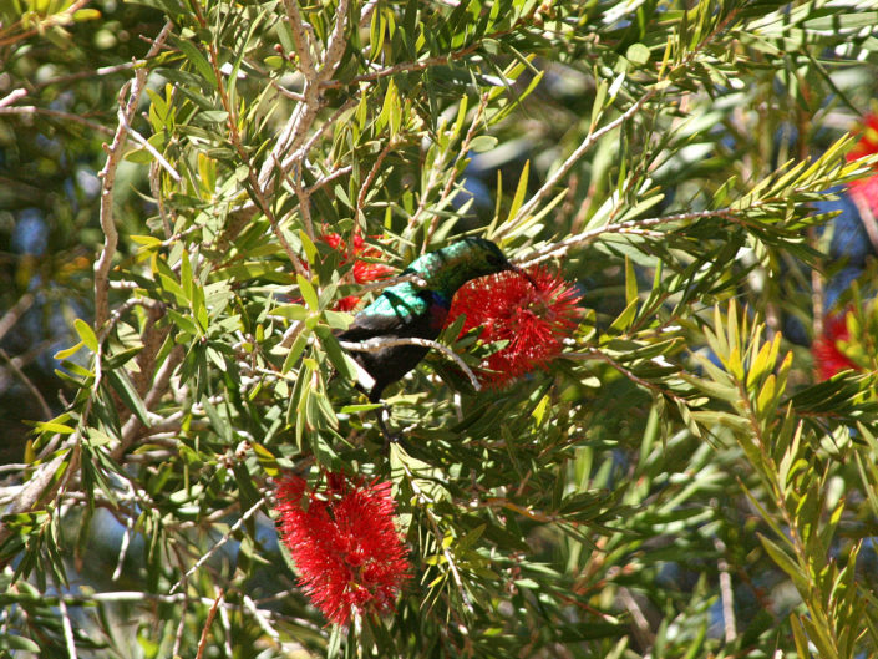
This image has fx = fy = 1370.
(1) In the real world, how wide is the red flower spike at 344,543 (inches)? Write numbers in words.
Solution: two inches
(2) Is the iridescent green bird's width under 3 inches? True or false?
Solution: true
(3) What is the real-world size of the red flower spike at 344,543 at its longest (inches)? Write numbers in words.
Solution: three inches
